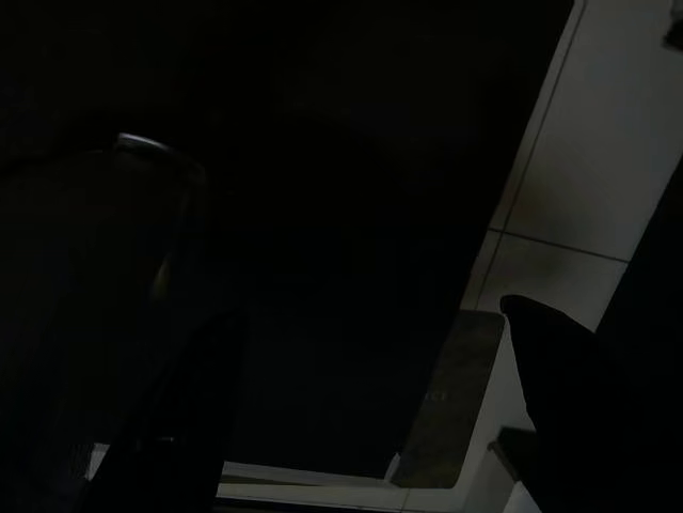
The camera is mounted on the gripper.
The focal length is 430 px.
[request] I'd like the distance from the camera to the floor at (620, 128).
[reply] Roughly 0.562 m.
[request] What's nearer the camera in this picture, the spot at (568, 284) or the spot at (592, 19)?
[reply] The spot at (592, 19) is closer.
[request] Say the depth of the spot at (633, 161).
[reply] 0.579 m.
